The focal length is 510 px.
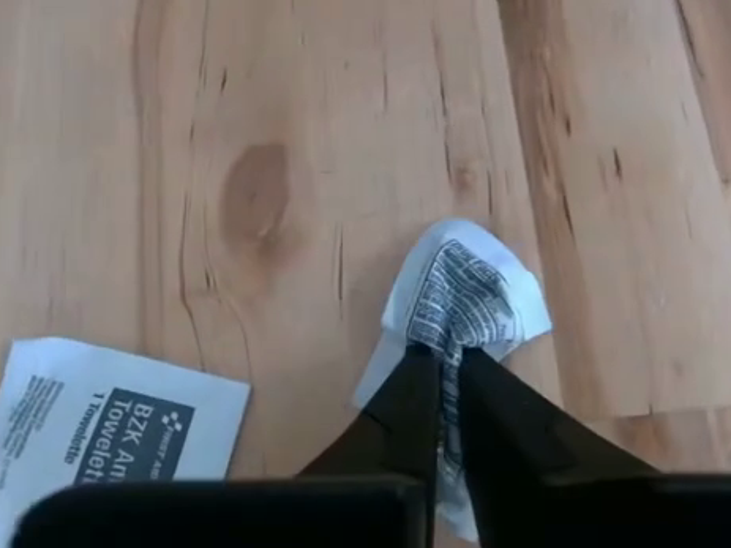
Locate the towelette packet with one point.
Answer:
(101, 428)

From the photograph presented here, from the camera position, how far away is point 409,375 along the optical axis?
0.289ft

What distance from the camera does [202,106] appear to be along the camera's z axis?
0.331 ft

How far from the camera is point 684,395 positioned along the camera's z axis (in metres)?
0.09

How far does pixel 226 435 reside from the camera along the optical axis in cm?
9.1

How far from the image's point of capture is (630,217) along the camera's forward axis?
0.296 feet

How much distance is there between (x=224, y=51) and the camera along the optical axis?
0.10m

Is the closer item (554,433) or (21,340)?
(554,433)

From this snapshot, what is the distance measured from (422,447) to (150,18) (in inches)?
3.83

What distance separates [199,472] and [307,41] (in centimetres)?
8.3

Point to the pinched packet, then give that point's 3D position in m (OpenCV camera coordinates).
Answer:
(464, 302), at (0.018, 0.005, 0.092)

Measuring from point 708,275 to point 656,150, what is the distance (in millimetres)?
25

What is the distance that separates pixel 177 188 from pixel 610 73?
0.280ft

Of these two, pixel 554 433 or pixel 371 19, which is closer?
pixel 554 433

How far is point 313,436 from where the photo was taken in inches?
3.56

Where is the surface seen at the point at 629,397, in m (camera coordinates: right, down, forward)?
(0.046, 0.022, 0.086)

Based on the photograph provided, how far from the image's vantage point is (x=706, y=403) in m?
0.08

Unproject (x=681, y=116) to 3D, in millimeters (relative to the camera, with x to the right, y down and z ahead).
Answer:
(60, -30, 92)
